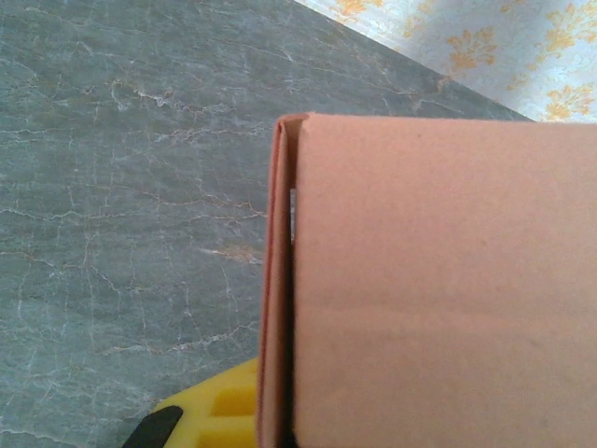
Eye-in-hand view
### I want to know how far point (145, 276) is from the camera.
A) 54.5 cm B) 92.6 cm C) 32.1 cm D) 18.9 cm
D

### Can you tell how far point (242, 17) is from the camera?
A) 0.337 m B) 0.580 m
A

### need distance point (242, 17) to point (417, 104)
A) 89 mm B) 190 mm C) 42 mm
B

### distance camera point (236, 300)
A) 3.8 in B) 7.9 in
B

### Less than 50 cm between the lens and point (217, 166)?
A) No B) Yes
B

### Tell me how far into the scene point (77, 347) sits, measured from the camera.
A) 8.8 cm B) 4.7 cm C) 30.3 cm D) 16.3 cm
D

